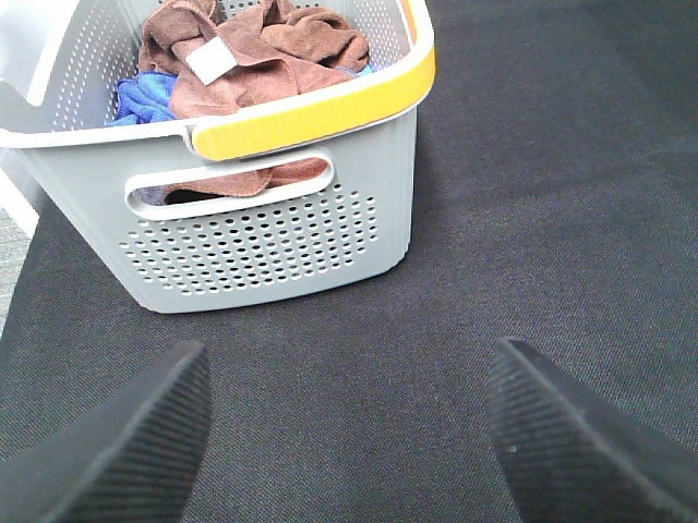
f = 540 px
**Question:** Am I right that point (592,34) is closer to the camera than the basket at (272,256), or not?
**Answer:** no

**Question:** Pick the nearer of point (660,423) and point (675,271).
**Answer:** When point (660,423) and point (675,271) are compared by distance to the camera, the closer is point (660,423).

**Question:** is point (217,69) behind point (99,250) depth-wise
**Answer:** yes

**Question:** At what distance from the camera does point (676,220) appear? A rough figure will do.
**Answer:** The depth of point (676,220) is 45cm.

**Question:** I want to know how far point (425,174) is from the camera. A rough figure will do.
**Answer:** The distance between the camera and point (425,174) comes out to 51cm.

